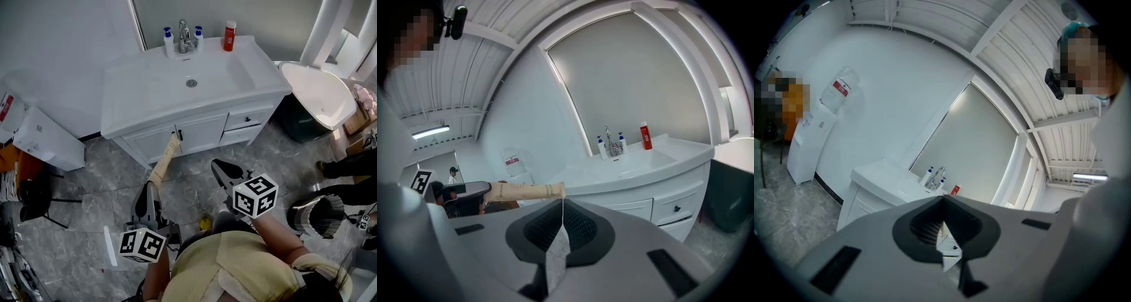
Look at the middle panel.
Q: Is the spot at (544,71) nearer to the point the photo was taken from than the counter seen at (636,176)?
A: No.
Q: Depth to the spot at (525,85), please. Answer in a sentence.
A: The estimated depth of the spot at (525,85) from the camera is 103.7 centimetres.
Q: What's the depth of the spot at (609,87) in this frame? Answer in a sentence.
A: The distance between the lens and the spot at (609,87) is 75.0 centimetres.
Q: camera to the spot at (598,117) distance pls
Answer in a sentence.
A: From the lens, the spot at (598,117) is about 87.8 centimetres away.
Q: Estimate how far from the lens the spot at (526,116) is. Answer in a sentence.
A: The distance from the camera to the spot at (526,116) is 113.4 centimetres.
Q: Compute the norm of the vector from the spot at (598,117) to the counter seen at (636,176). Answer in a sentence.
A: The estimated distance from the counter seen at (636,176) to the spot at (598,117) is 75.4 centimetres.
